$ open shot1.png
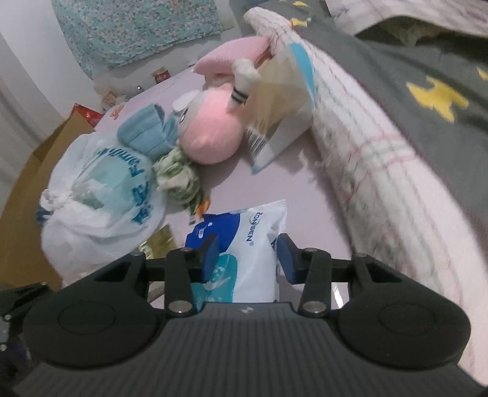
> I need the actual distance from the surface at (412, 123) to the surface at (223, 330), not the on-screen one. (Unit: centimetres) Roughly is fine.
24 centimetres.
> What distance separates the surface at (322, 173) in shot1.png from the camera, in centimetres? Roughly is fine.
24 centimetres.
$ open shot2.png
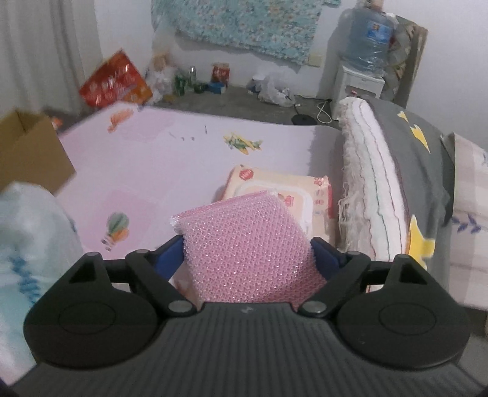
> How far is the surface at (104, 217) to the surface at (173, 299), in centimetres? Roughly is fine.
29 centimetres.
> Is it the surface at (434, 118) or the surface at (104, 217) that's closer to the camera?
The surface at (104, 217).
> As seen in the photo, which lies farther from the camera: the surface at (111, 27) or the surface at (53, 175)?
The surface at (111, 27).
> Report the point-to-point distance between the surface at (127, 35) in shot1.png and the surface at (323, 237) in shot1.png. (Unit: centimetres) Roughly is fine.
179 centimetres.
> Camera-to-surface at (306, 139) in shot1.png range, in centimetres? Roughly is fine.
27 centimetres.
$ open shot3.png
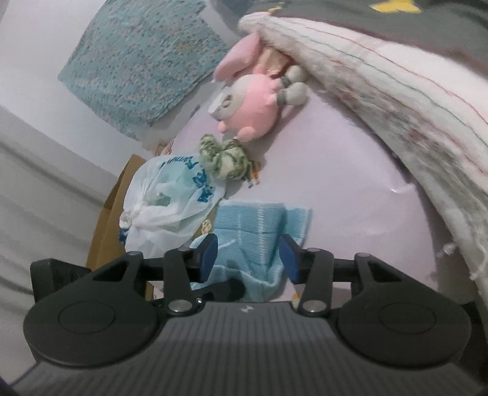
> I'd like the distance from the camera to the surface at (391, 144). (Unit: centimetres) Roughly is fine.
17 centimetres.
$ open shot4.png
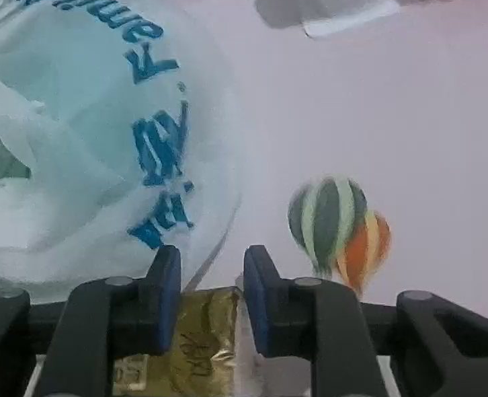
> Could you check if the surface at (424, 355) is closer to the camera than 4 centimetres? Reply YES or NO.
NO.
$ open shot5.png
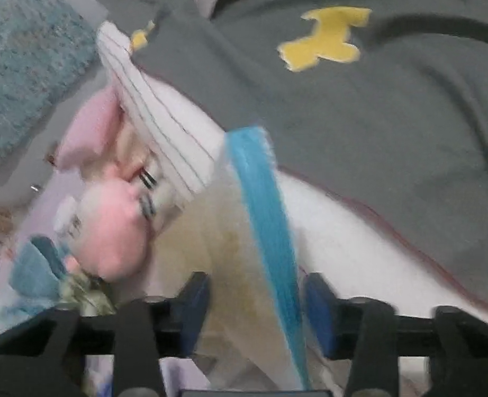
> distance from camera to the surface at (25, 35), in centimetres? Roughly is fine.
149 centimetres.
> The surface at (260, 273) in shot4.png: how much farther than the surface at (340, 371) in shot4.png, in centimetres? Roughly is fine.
5 centimetres.
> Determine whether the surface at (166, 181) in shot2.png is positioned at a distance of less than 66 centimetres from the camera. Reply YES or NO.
YES.
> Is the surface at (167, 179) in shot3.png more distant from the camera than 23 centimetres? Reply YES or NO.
YES.
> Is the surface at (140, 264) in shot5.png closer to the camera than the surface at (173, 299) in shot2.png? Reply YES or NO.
NO.
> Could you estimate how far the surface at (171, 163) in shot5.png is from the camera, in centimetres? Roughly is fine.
35 centimetres.
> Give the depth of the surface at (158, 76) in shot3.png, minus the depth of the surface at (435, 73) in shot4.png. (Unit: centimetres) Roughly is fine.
129 centimetres.
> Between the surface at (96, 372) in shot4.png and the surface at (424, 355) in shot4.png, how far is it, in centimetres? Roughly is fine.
5 centimetres.
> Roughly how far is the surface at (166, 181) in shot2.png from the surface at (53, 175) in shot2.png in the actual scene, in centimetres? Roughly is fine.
21 centimetres.
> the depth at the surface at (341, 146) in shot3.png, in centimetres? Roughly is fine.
23 centimetres.
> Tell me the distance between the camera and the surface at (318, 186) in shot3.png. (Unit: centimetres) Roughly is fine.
23 centimetres.
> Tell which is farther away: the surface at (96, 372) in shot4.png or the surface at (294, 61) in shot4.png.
The surface at (294, 61) in shot4.png.
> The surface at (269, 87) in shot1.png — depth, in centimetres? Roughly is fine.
24 centimetres.
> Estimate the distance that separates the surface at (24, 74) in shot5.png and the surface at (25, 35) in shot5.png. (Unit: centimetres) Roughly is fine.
19 centimetres.
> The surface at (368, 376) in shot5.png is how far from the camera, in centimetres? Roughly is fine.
6 centimetres.
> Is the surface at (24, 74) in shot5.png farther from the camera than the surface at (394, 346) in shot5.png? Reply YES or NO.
YES.
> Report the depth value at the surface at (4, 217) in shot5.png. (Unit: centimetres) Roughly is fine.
169 centimetres.
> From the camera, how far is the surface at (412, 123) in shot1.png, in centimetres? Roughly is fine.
18 centimetres.
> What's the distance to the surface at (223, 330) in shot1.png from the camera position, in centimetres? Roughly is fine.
5 centimetres.
